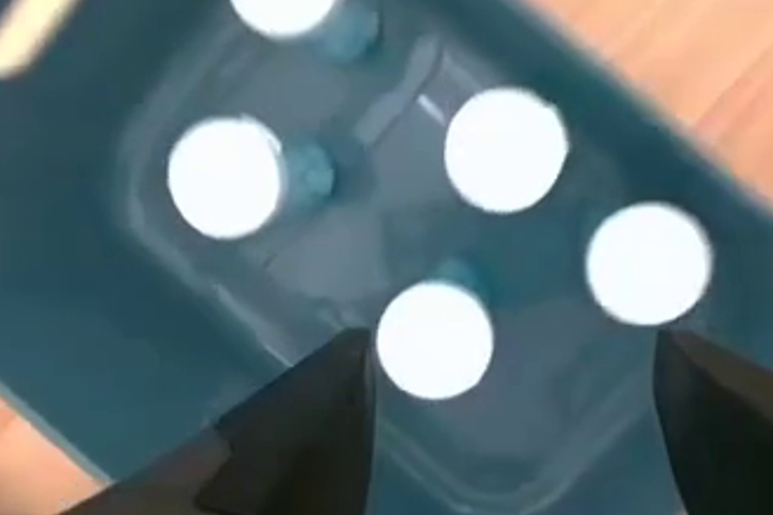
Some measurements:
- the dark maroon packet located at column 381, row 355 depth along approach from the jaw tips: not in view
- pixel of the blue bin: column 1, row 205
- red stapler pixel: not found
